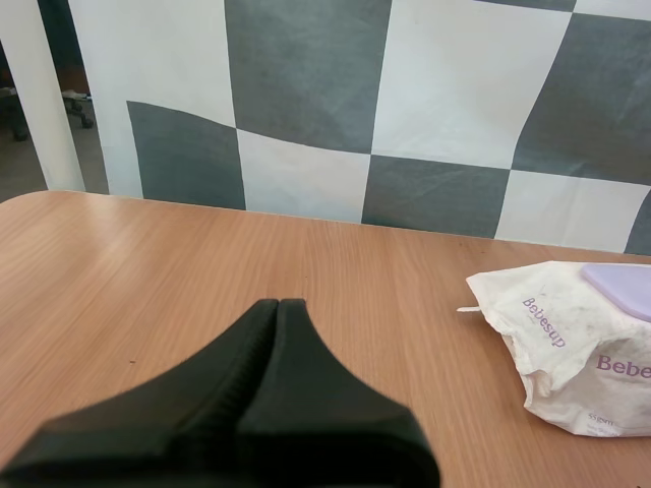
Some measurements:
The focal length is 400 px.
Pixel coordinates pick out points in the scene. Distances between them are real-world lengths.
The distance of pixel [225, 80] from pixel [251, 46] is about 4.5 cm.
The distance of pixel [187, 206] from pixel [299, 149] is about 14.5 cm.
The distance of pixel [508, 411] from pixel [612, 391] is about 6.3 cm.
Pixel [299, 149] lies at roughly 43.0 cm from the camera.
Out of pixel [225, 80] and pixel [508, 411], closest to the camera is pixel [508, 411].
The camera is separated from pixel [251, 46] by 38.4 cm.
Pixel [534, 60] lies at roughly 36.5 cm from the camera.
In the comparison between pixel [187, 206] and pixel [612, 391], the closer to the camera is pixel [612, 391].
